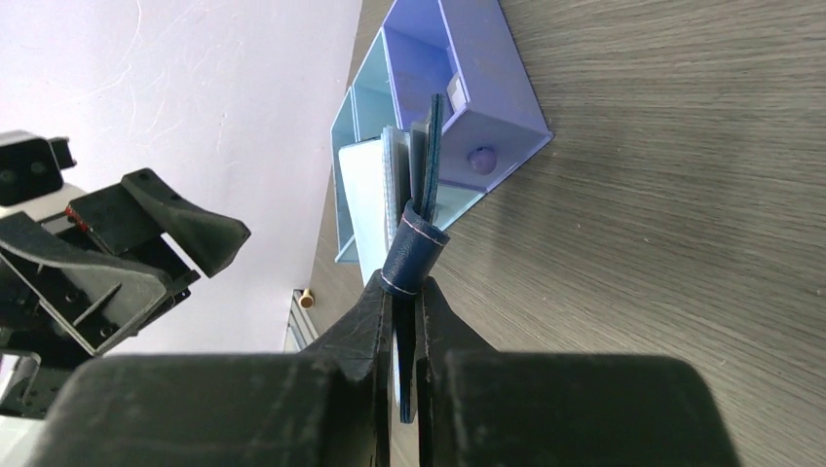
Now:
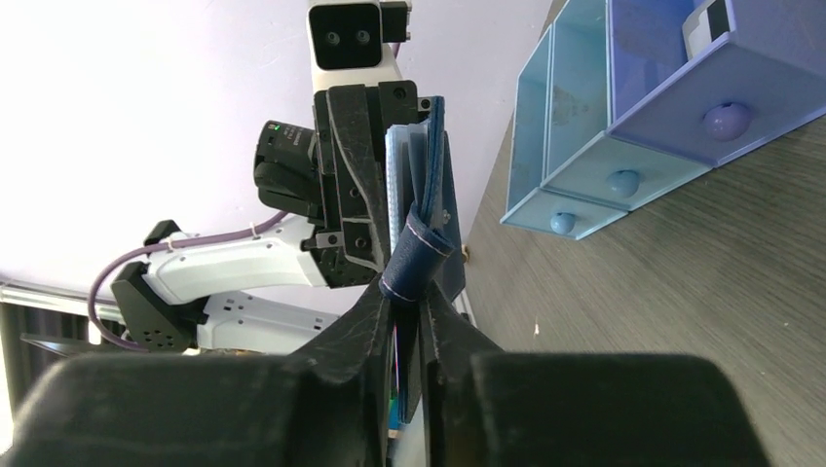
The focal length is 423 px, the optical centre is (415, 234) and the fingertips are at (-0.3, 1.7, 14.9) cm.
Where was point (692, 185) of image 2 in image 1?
[475, 207]
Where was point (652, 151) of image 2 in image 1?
[443, 186]
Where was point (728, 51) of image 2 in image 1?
[469, 114]
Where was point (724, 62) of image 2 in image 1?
[469, 122]
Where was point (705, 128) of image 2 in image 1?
[472, 166]
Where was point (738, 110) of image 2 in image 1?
[488, 152]
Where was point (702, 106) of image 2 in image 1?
[465, 151]
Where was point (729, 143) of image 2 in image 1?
[489, 175]
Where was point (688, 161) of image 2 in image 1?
[468, 190]
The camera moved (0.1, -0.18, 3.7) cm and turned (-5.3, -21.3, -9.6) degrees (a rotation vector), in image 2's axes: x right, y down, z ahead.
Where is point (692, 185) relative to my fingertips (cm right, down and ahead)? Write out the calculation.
In image 1: (475, 207)
Lens distortion: small, but there's too little parallax to triangulate reliably
Estimated depth ≈ 26.8 cm
Right of the camera ≈ 17.7 cm
Down from the camera ≈ -3.2 cm
Offset = (right, down, depth) − fingertips = (17.7, -3.2, 26.8) − (-0.3, 1.7, 14.9) = (18.0, -4.9, 11.9) cm
Between the fingers? no
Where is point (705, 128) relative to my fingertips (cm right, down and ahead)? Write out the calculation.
In image 1: (472, 166)
Lens distortion: small, but there's too little parallax to triangulate reliably
Estimated depth ≈ 21.6 cm
Right of the camera ≈ 15.0 cm
Down from the camera ≈ -5.5 cm
Offset = (right, down, depth) − fingertips = (15.0, -5.5, 21.6) − (-0.3, 1.7, 14.9) = (15.3, -7.2, 6.7) cm
Between the fingers? no
